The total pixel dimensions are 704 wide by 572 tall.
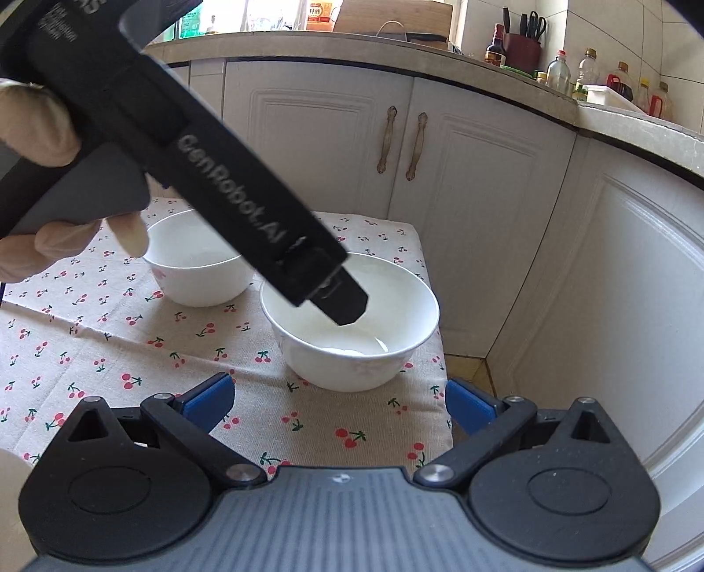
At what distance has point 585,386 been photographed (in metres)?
0.450

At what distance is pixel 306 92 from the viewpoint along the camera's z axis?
1.786 feet

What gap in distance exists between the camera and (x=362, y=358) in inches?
6.24

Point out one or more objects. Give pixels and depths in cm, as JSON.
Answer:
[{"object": "cherry-print cloth", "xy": [110, 352], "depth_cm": 20.1}]

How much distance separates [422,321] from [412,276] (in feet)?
0.131

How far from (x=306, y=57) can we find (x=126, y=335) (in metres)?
0.581

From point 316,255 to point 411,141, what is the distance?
0.600 metres

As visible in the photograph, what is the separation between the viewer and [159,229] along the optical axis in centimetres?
25.9

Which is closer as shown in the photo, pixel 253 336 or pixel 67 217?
pixel 67 217

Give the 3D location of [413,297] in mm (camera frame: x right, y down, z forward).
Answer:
(50, -3, 219)

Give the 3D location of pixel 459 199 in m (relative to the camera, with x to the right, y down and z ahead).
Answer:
(0.251, -0.217, 0.641)

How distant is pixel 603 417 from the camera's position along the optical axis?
0.221 feet

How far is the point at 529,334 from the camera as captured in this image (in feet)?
2.263

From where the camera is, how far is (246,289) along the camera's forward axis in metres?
0.285

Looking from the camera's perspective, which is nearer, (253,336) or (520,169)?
(253,336)

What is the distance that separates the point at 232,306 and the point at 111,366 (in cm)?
11.3

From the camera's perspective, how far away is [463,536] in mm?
36
